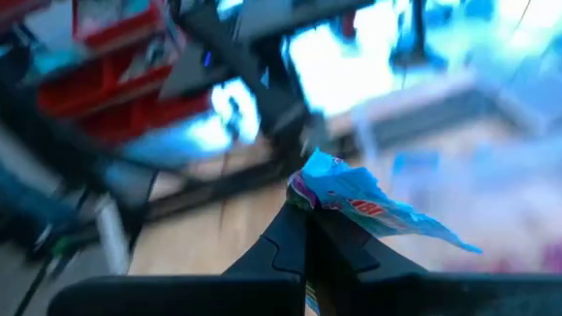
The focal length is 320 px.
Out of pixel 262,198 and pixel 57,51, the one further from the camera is pixel 57,51.
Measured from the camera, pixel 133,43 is 2.021 metres away.
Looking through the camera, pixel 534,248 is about 0.379 metres away.
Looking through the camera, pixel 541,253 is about 0.373 metres away.
